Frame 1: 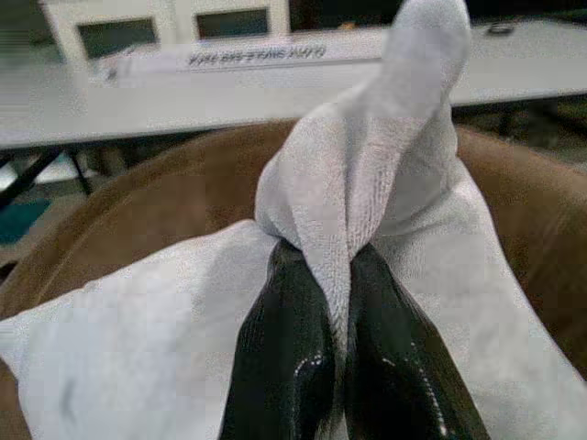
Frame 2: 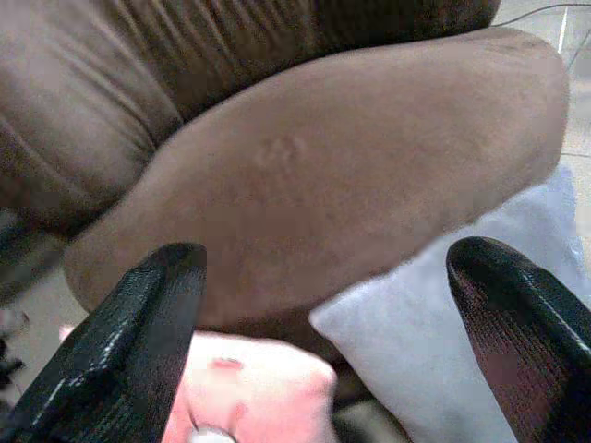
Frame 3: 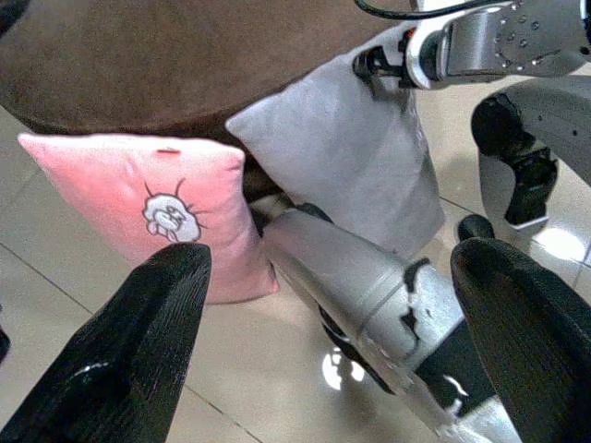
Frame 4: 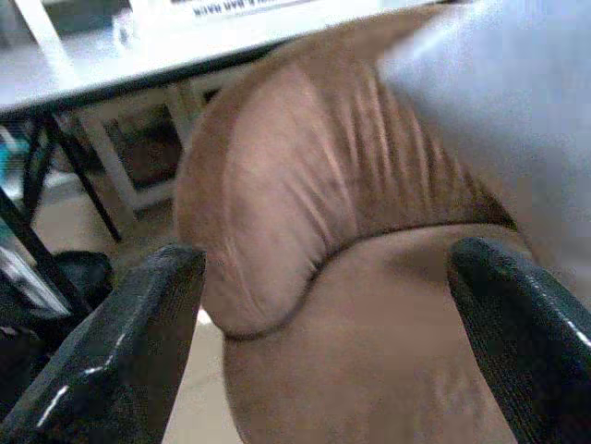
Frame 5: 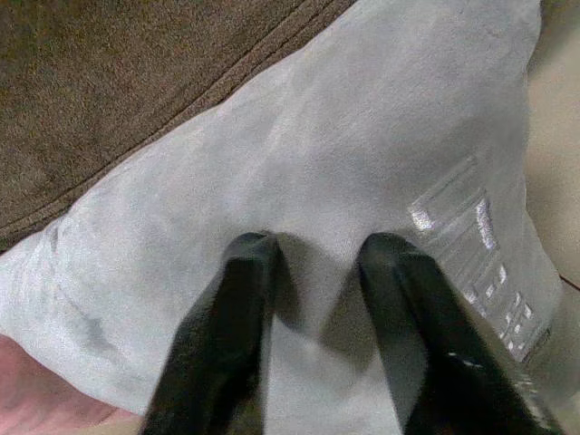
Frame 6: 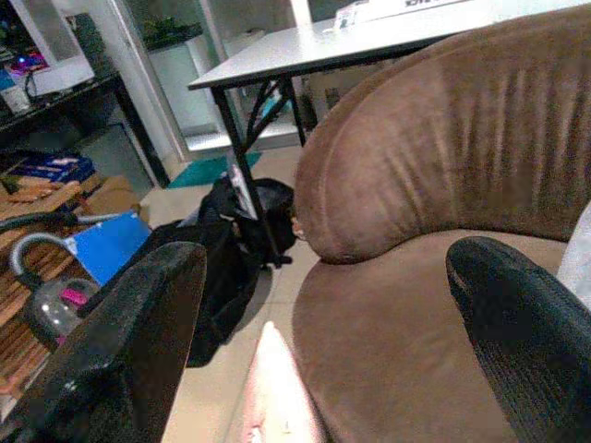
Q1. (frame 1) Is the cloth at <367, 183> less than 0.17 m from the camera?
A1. yes

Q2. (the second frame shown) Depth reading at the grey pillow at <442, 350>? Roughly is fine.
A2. 0.30 m

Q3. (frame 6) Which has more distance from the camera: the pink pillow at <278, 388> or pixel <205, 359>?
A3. pixel <205, 359>

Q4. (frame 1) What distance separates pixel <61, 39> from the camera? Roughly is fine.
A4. 1.11 m

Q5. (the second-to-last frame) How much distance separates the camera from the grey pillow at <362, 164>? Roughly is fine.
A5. 0.10 m

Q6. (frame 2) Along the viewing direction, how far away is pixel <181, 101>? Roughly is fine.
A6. 0.69 m

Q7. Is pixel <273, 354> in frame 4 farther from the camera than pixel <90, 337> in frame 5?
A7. yes

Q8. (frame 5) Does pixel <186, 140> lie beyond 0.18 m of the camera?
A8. no

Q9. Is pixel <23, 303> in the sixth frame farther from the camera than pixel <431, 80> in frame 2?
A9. yes

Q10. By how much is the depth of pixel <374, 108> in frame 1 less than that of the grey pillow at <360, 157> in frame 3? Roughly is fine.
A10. 0.39 m

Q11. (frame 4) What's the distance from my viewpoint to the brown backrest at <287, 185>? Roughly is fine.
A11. 0.58 m

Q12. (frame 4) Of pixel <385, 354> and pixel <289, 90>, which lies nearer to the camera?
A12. pixel <385, 354>

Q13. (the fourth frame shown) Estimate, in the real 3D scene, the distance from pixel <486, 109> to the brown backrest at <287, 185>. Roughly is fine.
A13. 0.31 m

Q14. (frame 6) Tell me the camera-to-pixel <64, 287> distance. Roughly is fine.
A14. 1.18 m

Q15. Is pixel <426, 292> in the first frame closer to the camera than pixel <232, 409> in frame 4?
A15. yes

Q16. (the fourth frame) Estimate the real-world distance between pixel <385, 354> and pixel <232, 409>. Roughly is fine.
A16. 0.24 m

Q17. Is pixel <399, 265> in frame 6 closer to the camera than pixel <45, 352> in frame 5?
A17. no

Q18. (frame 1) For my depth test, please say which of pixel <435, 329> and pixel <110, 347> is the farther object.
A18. pixel <110, 347>

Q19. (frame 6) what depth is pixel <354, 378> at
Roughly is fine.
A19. 0.56 m

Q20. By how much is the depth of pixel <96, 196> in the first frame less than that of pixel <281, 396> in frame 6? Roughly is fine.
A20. 0.09 m

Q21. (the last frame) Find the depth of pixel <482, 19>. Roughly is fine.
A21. 0.82 m

